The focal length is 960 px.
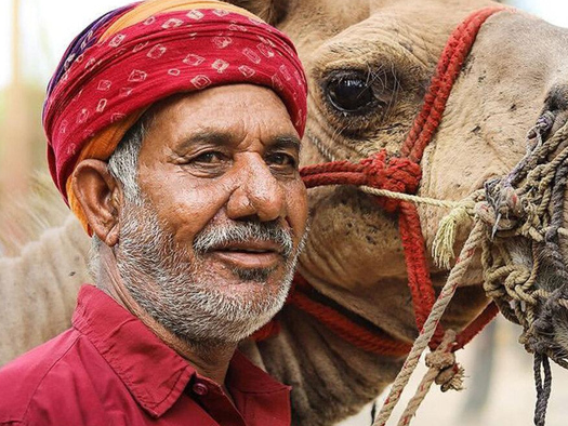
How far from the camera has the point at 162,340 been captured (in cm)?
217

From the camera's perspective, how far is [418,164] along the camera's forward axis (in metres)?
2.54

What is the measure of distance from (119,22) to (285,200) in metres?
0.56

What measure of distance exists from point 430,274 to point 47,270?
1116mm

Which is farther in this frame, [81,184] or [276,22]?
[276,22]

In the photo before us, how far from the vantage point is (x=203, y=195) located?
210cm

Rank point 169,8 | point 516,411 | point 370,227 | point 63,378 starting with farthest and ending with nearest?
1. point 516,411
2. point 370,227
3. point 169,8
4. point 63,378

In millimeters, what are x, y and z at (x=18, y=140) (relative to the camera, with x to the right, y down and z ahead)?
(-2990, -824, 11007)

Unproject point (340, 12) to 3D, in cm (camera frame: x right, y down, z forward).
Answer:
(17, -60, 288)

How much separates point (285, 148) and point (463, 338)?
78cm

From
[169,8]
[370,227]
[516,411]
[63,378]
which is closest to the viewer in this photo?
[63,378]

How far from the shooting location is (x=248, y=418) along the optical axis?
7.24 feet

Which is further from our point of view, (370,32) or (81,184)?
(370,32)

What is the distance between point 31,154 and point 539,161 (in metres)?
9.65

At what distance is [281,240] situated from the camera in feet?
7.20

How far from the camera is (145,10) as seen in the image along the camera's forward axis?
2249 millimetres

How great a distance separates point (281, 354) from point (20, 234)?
2.92 feet

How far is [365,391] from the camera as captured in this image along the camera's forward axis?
3.03 m

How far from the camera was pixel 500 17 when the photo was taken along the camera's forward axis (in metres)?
2.61

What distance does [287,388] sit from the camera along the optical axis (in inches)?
92.8

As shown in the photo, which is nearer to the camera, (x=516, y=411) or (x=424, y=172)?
(x=424, y=172)

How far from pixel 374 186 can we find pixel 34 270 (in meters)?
1.04

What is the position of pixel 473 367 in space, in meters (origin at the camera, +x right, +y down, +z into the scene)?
(4.03, 3.29, 20.25)
